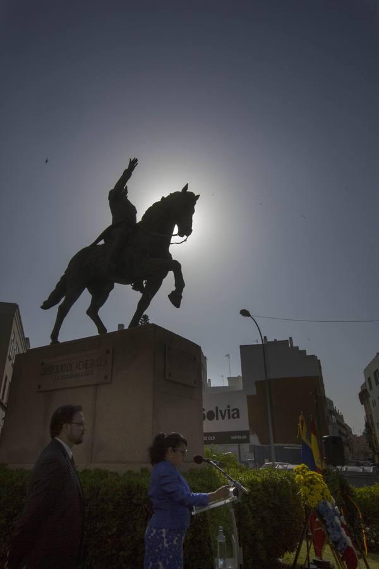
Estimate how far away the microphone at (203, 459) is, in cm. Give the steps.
Edge pixels: (193, 461), (221, 461)
Actual size across the view: about 25.0 cm
Apparent size = 221 - 193 = 28 px
Focal length: about 370 px
Depth = focal length * actual size / apparent size = 370 * 25.0 / 28 = 330.4 cm
